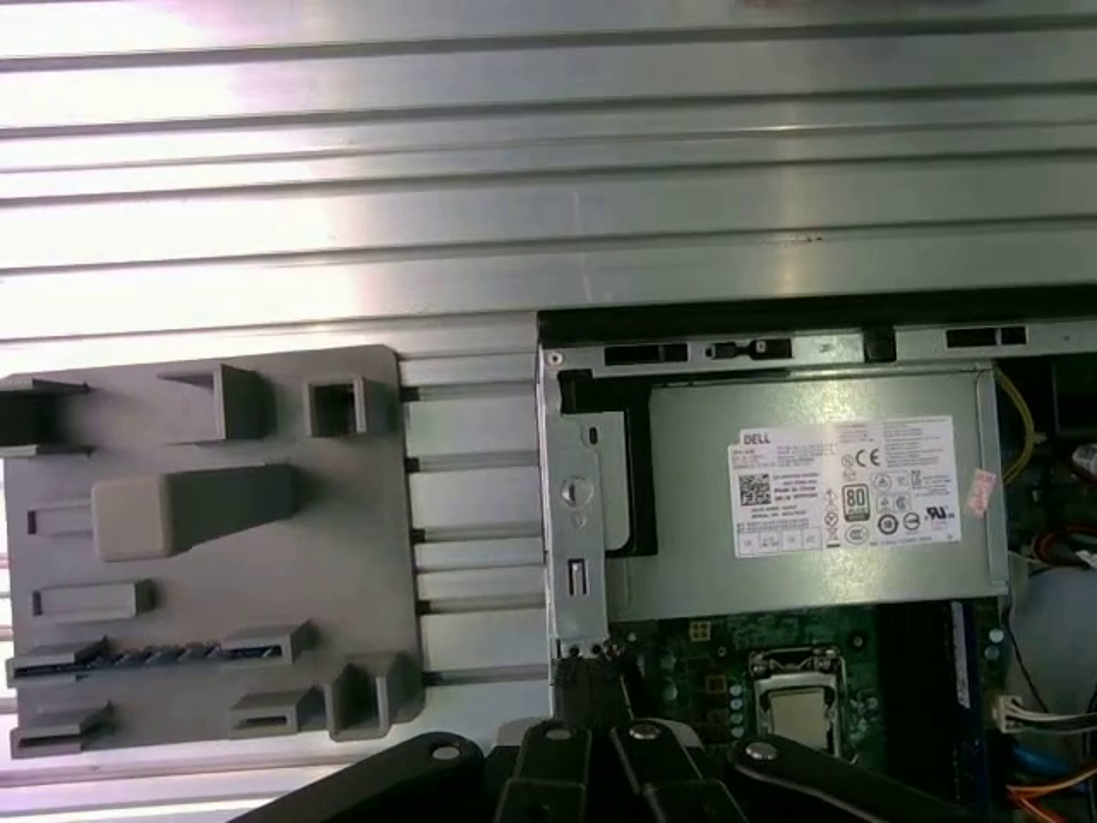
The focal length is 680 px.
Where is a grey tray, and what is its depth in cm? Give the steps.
Location: (223, 566)
Edges: (194, 362), (219, 739)
Span in the image = sqrt((219 - 194)^2 + (739 - 362)^2) = 378 px
Physical span ≈ 20.4 cm
Distance from the camera = focal length * physical span / span in the image = 680 * 20.4 / 378 = 36.7 cm
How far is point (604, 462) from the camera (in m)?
0.212
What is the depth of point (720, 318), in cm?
21.5
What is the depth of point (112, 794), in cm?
36.9
